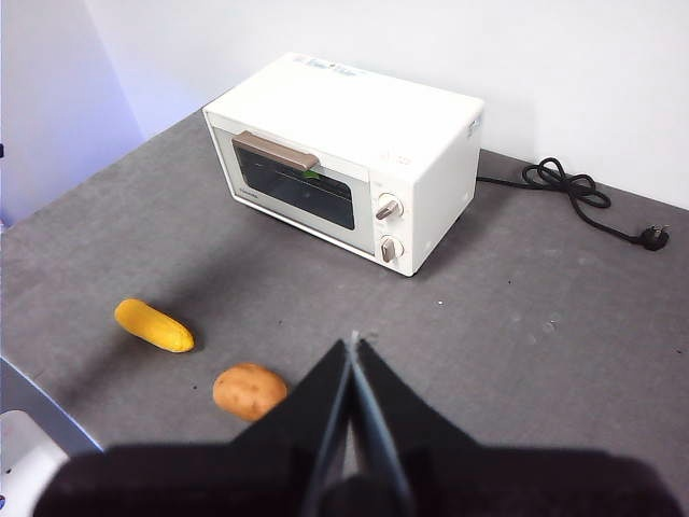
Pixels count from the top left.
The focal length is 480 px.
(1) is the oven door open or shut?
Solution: the oven door is shut.
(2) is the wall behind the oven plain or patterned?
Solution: the wall is plain, with no pattern on it.
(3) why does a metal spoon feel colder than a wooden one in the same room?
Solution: metal conducts heat away from your hand faster than wood does.
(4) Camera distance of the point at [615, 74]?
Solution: 718mm.
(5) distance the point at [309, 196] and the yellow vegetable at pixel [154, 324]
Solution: 279mm.
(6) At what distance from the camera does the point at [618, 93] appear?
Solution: 732mm.
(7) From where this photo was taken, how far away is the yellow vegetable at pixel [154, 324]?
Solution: 660mm.
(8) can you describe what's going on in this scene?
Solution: a white toaster oven sits on a dark grey surface near a pale wall, with its black power cord lying beside it. a long yellow item and a rounded orange-brown item lie in front of it. part of a dark gripper shows at the bottom of the view.
